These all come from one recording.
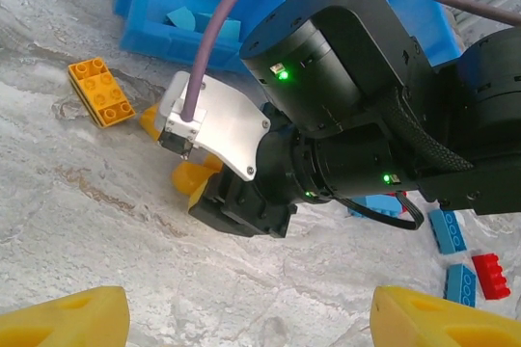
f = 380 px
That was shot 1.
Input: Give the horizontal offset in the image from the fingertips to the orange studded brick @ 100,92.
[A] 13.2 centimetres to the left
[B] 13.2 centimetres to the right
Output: [A]
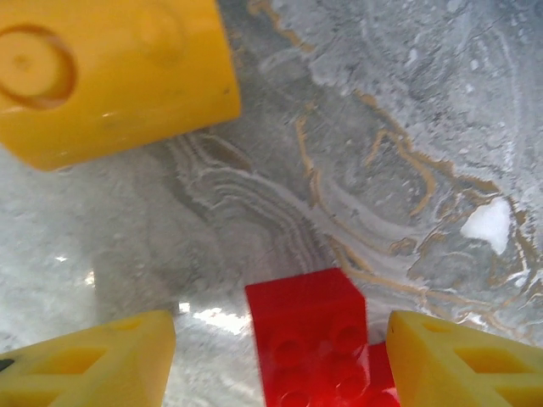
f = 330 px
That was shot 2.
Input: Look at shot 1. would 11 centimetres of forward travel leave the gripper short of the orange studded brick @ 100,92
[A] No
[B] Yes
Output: [B]
